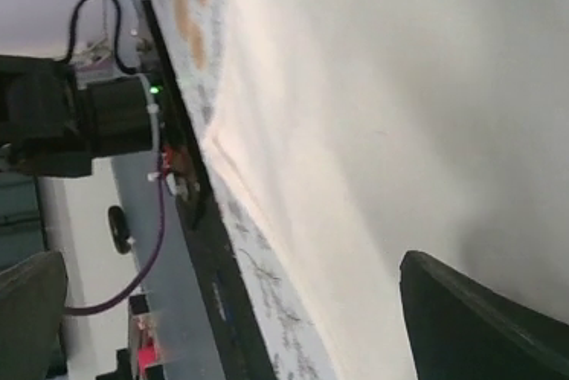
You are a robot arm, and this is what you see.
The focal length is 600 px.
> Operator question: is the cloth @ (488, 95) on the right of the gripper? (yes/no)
Yes
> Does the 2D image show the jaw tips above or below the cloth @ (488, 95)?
Below
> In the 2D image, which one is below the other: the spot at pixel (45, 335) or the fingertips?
The spot at pixel (45, 335)
